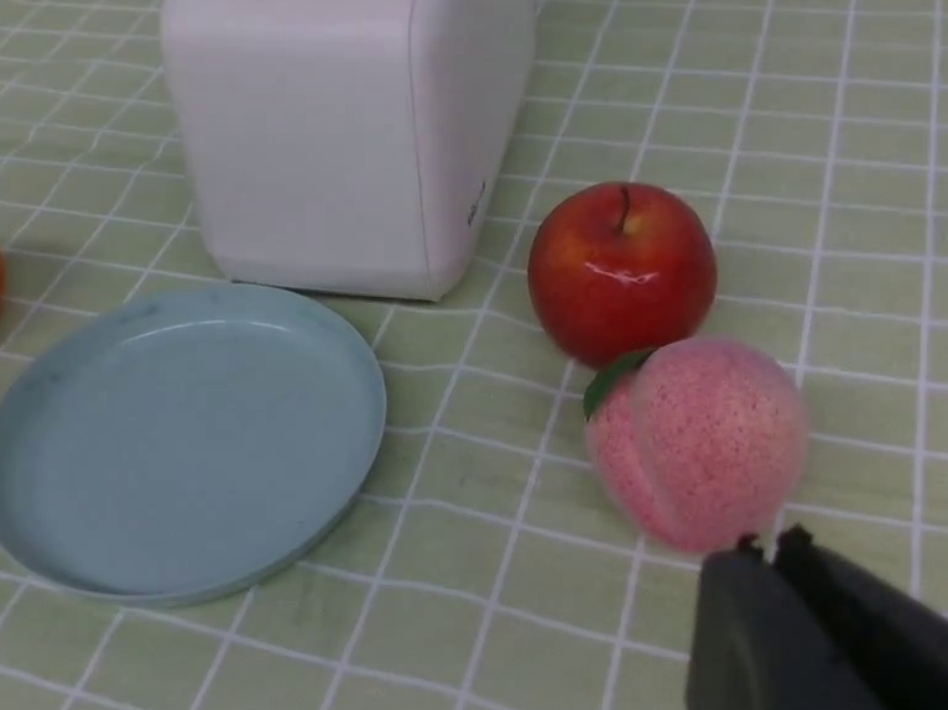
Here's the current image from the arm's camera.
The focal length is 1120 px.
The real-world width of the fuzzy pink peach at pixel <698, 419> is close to 3.1 inches.
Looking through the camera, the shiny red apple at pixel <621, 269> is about 18.6 inches away.
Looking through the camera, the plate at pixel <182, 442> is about 20.7 inches away.
